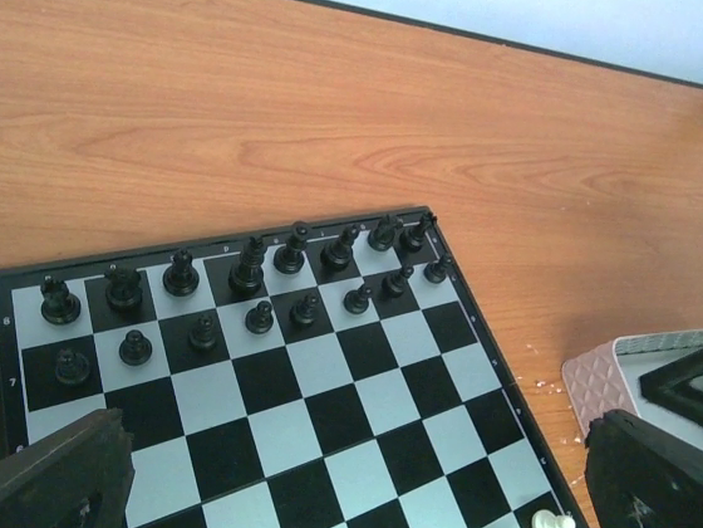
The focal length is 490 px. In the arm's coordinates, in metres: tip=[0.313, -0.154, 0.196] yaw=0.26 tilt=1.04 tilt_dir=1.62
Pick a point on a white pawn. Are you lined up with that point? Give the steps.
White pawn: pixel (550, 526)
Where the gripper would land if lowered vertically: (238, 519)
Error right in the image ~ 0.169 m
Error up in the image ~ 0.002 m
Image right, in the arm's axes = (cos(yaw), sin(yaw)) = (cos(0.26), sin(0.26)) = (0.966, 0.257)
Image up, in the arm's axes = (-sin(yaw), cos(yaw)) = (-0.257, 0.966)
Move = error right * image right + error up * image up = 0.169 * (0.966, 0.257) + 0.002 * (-0.257, 0.966) = (0.163, 0.045) m
New position = tip + move = (0.313, -0.154) + (0.163, 0.045) = (0.476, -0.109) m
Distance to move = sqrt(0.163**2 + 0.045**2) = 0.169 m
Lined up (within 0.02 m)? 0.169 >= 0.02, so no
